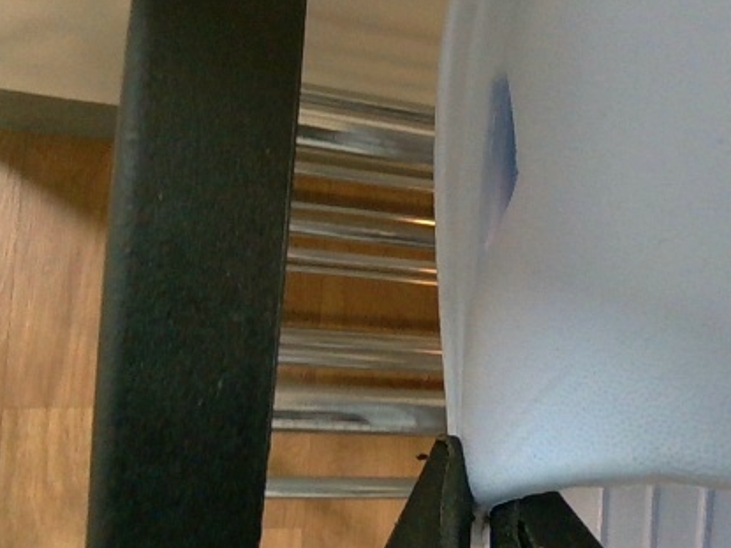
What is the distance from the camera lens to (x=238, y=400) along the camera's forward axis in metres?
0.08

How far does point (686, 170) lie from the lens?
7.1 centimetres

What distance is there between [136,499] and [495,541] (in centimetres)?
4.1

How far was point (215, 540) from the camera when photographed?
0.265 ft

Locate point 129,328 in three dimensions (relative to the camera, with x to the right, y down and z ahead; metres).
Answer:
(-0.027, 0.006, 0.081)

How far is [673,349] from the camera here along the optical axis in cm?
6.8

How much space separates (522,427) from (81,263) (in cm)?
58.7

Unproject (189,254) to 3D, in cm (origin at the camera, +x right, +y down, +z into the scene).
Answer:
(-2.0, -0.2, 8.3)

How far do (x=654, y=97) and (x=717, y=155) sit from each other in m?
0.01

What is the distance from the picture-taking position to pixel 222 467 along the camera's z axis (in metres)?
0.08

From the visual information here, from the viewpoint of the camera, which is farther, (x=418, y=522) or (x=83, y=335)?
(x=83, y=335)

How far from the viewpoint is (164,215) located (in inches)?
3.24

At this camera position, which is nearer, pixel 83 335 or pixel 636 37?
pixel 636 37

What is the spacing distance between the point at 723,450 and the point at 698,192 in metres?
0.03

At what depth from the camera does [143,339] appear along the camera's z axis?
82mm

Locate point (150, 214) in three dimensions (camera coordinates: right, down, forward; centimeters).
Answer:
(-2.4, -0.7, 8.2)

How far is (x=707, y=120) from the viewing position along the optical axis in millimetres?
71

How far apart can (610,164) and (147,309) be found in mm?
55

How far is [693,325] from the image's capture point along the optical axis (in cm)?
6.7
